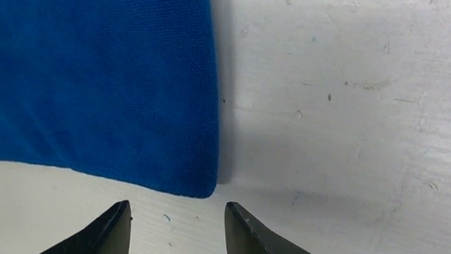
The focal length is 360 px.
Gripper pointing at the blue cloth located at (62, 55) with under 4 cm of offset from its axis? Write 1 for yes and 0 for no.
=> 0
